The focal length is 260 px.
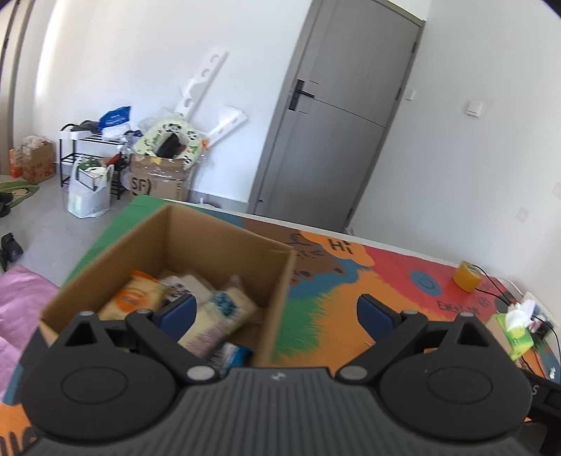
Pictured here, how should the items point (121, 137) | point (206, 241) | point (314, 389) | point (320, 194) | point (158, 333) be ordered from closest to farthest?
1. point (314, 389)
2. point (158, 333)
3. point (206, 241)
4. point (121, 137)
5. point (320, 194)

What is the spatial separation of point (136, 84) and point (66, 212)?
1.023m

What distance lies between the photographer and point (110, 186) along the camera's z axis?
1597mm

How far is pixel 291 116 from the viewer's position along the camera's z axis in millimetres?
1687

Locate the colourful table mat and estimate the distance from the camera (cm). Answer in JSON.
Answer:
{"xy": [351, 291], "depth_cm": 41.0}

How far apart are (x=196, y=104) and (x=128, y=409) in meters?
1.832

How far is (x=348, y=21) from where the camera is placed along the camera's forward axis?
4.321 ft

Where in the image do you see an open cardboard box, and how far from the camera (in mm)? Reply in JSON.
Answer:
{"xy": [224, 246], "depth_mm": 285}

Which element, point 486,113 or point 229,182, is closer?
point 486,113

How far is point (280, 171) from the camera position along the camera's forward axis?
6.214 feet

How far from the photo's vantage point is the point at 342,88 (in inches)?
62.83

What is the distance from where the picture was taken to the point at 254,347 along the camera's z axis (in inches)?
9.91

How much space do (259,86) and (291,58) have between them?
29.4 cm

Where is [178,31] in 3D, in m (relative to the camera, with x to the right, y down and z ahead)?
(-0.673, -1.386, 1.272)

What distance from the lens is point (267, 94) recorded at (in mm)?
1590

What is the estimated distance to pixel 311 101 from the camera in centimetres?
163.5

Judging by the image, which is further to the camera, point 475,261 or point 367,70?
point 367,70

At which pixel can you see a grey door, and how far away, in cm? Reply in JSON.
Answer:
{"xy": [344, 116], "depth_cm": 170.3}

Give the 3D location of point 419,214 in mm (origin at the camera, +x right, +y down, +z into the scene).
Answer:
(798, -116, 1315)

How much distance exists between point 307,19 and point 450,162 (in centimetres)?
130.3
